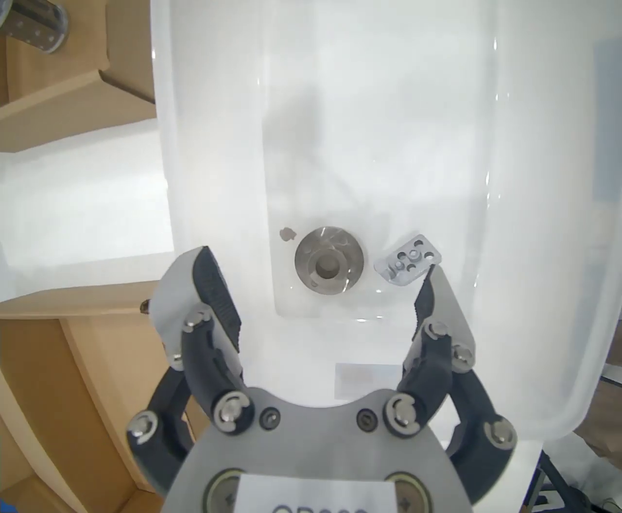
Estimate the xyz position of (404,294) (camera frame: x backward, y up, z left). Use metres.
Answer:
(-0.190, -0.030, -0.084)

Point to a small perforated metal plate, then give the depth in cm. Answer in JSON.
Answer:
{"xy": [408, 259], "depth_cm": 18.1}

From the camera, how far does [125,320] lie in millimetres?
226

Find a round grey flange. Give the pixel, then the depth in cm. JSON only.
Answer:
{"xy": [328, 266], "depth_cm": 18.9}

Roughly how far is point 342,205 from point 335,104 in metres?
0.072

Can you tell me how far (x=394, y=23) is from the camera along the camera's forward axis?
0.146 metres

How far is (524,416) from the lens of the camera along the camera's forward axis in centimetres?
20.4

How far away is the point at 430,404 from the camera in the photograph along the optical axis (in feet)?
0.210

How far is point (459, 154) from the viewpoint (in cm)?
16.2

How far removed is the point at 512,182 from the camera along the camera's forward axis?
16.1 cm

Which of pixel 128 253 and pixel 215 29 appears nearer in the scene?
pixel 215 29

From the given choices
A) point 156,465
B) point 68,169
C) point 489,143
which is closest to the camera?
point 156,465

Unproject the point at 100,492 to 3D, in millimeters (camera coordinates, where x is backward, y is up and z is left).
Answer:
(-255, -297, 257)

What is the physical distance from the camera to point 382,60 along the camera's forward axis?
0.153 meters

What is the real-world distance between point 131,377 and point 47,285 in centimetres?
13.4

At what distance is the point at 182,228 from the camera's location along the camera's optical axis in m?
0.197

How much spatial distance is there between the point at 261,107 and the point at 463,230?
178 mm

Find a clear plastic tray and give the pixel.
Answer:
[369,121]

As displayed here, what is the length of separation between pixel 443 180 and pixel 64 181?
0.324m
